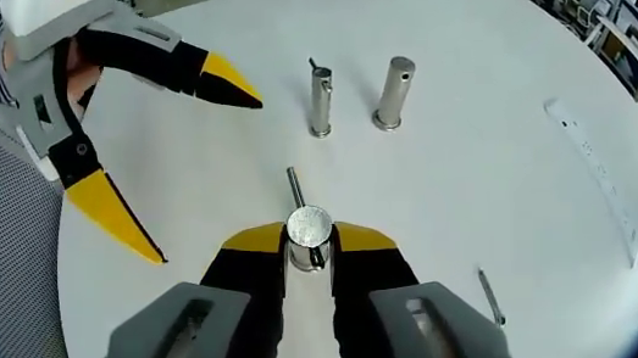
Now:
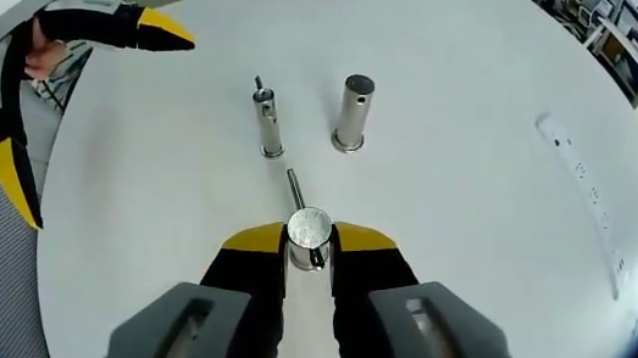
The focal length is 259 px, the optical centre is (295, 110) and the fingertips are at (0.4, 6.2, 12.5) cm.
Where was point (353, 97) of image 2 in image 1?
[397, 75]
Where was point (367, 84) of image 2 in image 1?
[409, 65]
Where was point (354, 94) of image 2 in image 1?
[398, 72]
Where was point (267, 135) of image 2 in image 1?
[317, 114]
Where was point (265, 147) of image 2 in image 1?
[313, 127]
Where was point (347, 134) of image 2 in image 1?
[387, 113]
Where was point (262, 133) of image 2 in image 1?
[312, 112]
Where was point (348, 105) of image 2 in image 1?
[390, 84]
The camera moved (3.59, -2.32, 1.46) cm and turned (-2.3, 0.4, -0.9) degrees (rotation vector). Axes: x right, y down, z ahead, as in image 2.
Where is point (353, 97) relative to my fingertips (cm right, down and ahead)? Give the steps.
Same point in image 1: (397, 75)
Lens distortion: too large to triangulate
Depth by eye ≈ 16.2 cm
Right of the camera = (x - centre x) × depth / focal length = (353 - 295) × 16.2 / 259 = 3.6 cm
Down from the camera = (y - centre y) × depth / focal length = (97 - 110) × 16.2 / 259 = -0.8 cm
From the fingertips = (right, down, depth) - fingertips = (3.6, -0.8, 16.2) - (0.4, 6.2, 12.5) = (3.2, -7.0, 3.7) cm
Would closing now pinch that exact spot? no
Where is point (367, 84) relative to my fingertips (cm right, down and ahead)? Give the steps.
Same point in image 1: (409, 65)
Lens distortion: too large to triangulate
Depth by eye ≈ 16.2 cm
Right of the camera ≈ 4.7 cm
Down from the camera ≈ -1.7 cm
From the fingertips = (right, down, depth) - fingertips = (4.7, -1.7, 16.2) - (0.4, 6.2, 12.5) = (4.3, -7.9, 3.7) cm
Would closing now pinch that exact spot? no
